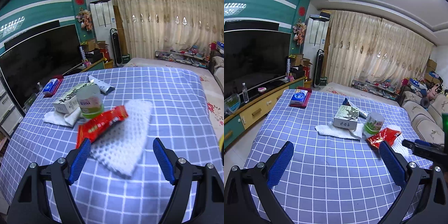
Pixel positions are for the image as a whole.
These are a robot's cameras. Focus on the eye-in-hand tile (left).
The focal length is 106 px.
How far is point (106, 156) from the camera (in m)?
0.16
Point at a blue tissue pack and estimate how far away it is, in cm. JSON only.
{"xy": [50, 87], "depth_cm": 36.2}
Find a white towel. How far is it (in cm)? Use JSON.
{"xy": [62, 119], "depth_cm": 24.6}
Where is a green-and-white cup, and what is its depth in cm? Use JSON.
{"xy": [90, 103], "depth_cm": 19.4}
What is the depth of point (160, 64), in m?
1.83
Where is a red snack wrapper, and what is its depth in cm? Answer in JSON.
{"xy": [103, 122], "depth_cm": 16.8}
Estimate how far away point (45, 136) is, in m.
0.22
